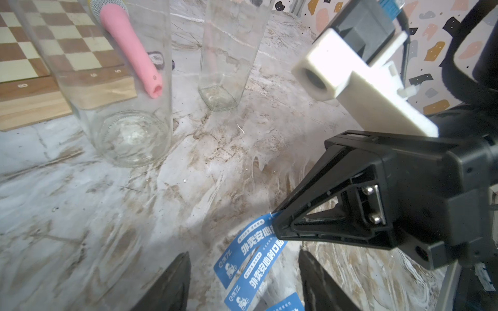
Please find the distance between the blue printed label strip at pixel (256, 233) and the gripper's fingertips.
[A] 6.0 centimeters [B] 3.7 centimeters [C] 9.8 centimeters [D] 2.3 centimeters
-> [B]
